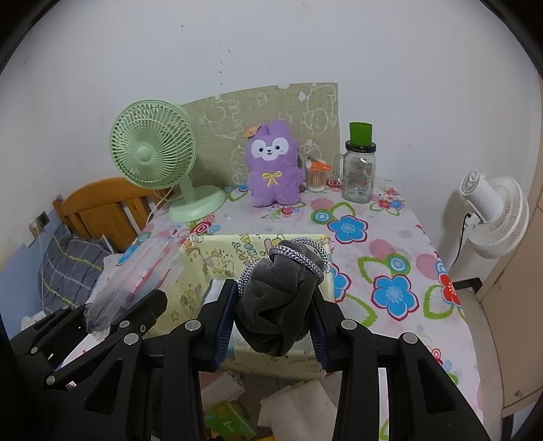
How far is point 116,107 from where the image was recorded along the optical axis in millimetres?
469

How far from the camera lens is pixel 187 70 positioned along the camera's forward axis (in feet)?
1.363

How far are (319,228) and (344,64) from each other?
427mm

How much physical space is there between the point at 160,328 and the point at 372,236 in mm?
381

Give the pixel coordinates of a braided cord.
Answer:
(297,255)

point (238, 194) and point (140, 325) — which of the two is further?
point (238, 194)

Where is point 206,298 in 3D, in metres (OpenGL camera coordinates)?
(-0.099, -0.103, -0.307)

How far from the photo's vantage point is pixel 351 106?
17.67 inches

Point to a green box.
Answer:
[231,421]

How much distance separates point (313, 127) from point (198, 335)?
1.831ft

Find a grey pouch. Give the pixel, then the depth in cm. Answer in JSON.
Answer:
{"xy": [282, 299], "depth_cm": 8.7}

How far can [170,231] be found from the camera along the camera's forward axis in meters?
0.486

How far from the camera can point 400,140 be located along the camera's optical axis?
0.477 m

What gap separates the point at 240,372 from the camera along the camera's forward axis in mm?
216

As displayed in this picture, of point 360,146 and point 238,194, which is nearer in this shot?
point 360,146

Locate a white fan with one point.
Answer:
[495,214]

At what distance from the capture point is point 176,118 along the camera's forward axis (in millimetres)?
336

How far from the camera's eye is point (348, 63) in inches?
14.63

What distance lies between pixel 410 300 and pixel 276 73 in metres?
0.569

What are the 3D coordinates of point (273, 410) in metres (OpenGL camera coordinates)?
(0.003, -0.177, -0.152)

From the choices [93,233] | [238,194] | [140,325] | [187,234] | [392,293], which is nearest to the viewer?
[140,325]
